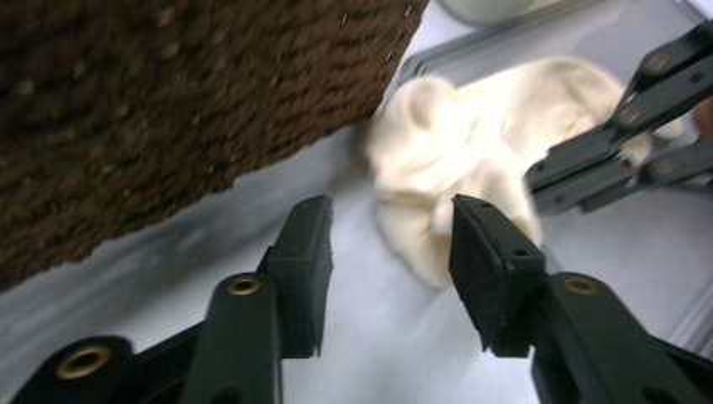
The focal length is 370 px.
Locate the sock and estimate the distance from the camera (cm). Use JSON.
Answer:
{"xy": [458, 133], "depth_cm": 15.7}

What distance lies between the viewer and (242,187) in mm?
151

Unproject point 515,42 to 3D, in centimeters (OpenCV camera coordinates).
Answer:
(10.1, -10.2, 23.2)

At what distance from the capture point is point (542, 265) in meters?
0.07

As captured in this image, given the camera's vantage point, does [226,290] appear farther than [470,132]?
No

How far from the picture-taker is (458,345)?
148mm

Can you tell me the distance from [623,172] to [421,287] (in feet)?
0.29

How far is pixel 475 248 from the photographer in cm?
8.3

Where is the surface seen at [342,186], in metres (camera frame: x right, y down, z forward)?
(-0.007, -0.007, 0.163)

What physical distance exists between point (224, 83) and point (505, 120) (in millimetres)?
131

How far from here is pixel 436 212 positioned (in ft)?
0.44

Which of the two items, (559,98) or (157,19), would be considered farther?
(559,98)

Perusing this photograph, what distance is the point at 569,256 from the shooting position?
7.00 inches

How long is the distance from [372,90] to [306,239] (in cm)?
9.9

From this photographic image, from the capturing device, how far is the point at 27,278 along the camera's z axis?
0.382ft

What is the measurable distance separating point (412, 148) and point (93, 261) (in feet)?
0.41

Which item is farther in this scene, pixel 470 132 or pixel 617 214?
pixel 617 214

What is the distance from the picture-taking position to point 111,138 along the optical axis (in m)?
0.09
